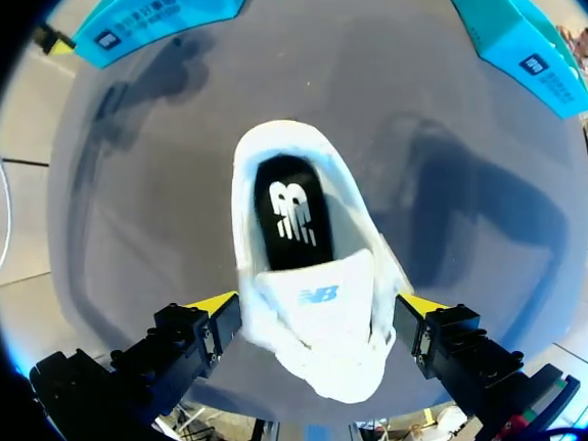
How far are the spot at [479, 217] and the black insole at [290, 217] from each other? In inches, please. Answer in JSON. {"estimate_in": 9.4}
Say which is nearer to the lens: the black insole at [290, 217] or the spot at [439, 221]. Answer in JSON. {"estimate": "black insole at [290, 217]"}
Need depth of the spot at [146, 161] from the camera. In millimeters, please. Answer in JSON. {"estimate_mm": 232}
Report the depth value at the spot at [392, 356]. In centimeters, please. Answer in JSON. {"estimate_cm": 22.1}
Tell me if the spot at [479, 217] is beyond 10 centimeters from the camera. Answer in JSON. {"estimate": true}
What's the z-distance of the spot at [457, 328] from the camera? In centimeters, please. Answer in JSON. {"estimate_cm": 5.9}
